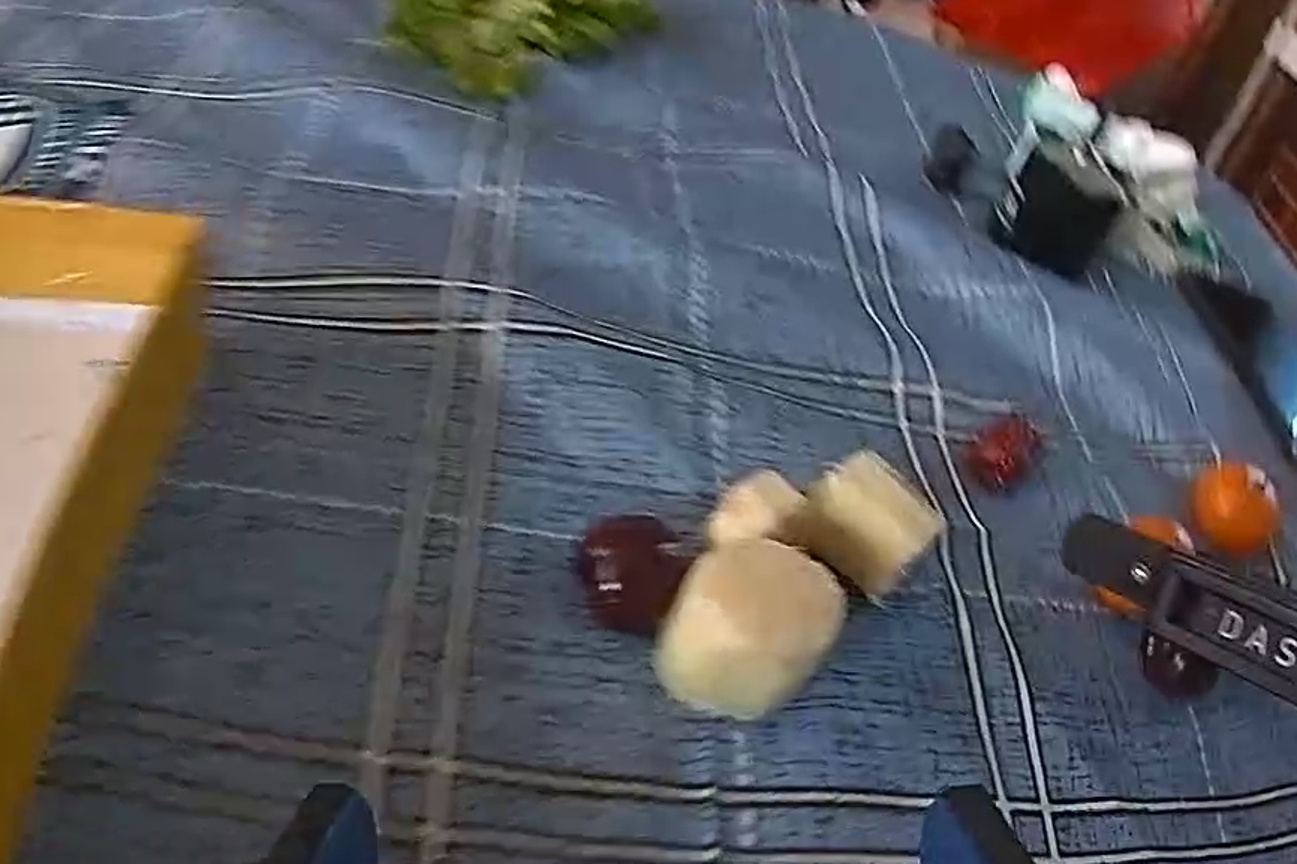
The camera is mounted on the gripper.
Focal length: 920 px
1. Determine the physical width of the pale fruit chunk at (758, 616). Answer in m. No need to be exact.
0.04
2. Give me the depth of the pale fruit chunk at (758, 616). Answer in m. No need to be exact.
0.20
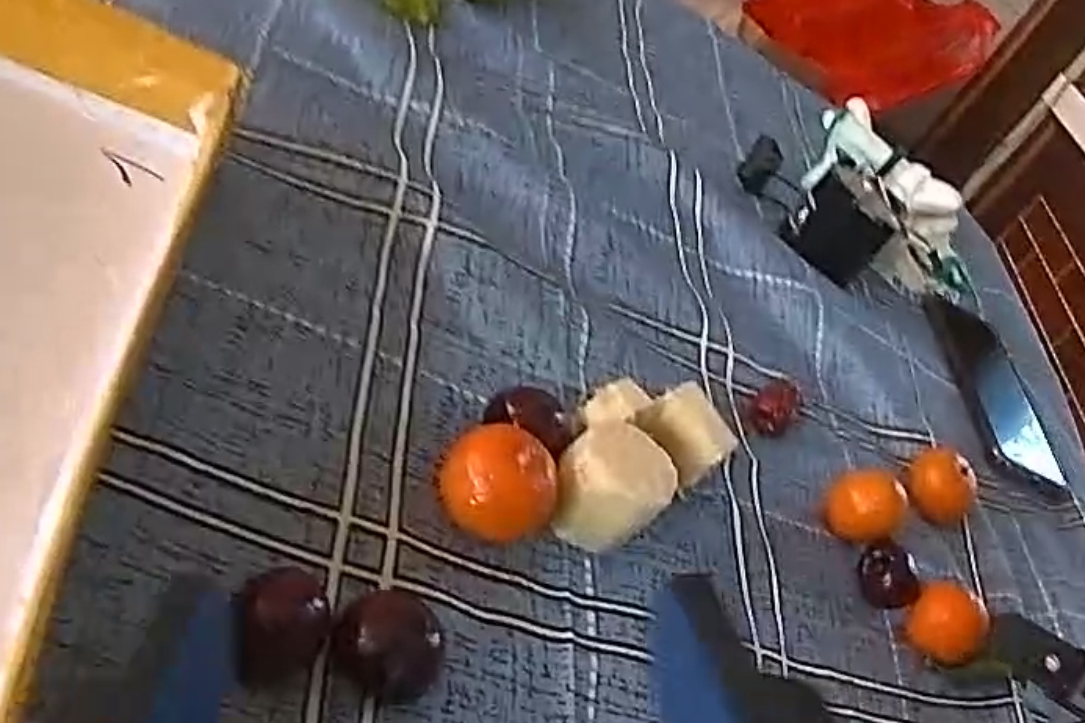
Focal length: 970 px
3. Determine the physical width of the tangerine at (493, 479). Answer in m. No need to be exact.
0.04
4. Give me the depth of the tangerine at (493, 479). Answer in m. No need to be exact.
0.28
